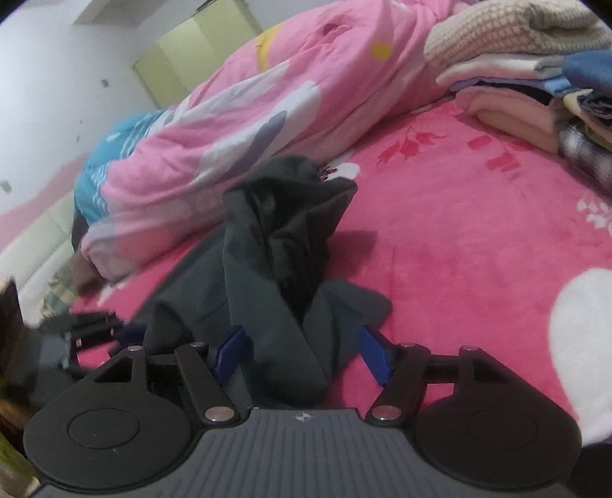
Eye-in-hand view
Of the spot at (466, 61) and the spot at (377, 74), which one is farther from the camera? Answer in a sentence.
Comparing the spot at (377, 74) with the spot at (466, 61), the object at greater depth is the spot at (377, 74).
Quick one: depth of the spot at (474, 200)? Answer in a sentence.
The picture puts the spot at (474, 200) at a depth of 25.8 cm.
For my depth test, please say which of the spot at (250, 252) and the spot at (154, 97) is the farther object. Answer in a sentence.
As for the spot at (250, 252) and the spot at (154, 97), the farther away is the spot at (154, 97).
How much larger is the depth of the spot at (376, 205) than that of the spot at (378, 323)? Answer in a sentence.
Depth-wise, the spot at (376, 205) exceeds the spot at (378, 323) by 14.5 cm.
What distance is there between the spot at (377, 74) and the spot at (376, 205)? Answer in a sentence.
The distance of the spot at (377, 74) from the spot at (376, 205) is about 34.4 cm.
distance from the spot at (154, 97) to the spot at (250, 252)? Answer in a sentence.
The 3D distance between the spot at (154, 97) and the spot at (250, 252) comes to 244.8 cm.
